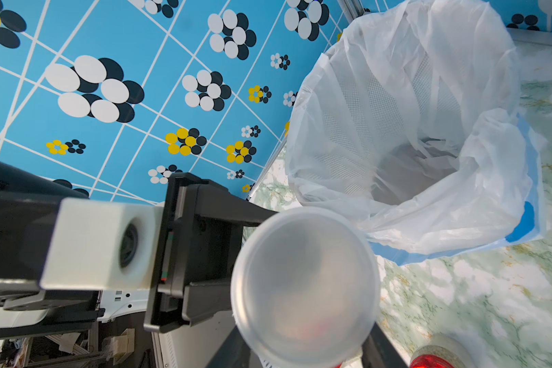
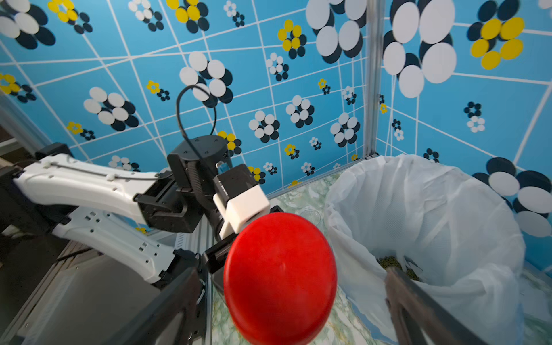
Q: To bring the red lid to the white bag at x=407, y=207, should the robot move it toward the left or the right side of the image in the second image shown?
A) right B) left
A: A) right
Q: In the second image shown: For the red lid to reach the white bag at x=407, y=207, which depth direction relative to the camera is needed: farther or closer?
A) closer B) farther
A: B) farther
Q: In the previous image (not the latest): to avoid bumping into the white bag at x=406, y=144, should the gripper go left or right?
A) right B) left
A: B) left
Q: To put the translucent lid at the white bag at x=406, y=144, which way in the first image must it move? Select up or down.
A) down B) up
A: B) up
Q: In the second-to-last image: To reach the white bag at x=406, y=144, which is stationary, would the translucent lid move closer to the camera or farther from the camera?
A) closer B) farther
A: B) farther
